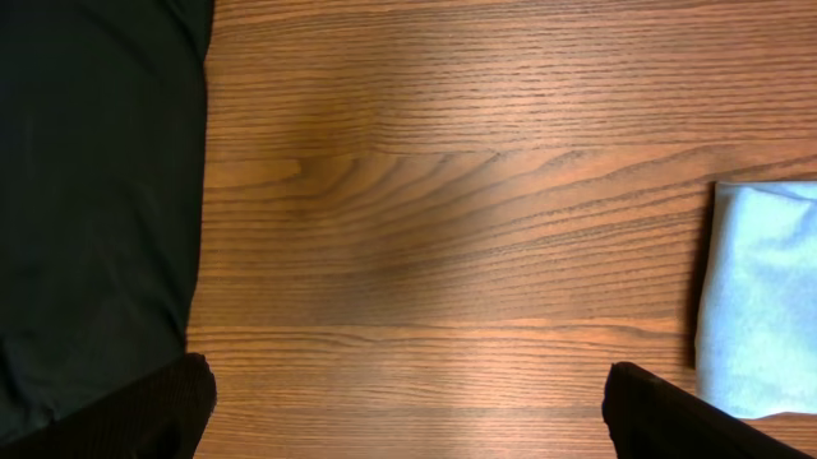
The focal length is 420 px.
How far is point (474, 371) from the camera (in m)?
0.312
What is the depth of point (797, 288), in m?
0.272
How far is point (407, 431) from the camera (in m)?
0.328
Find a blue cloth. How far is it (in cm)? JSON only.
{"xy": [756, 344], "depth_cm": 27.4}
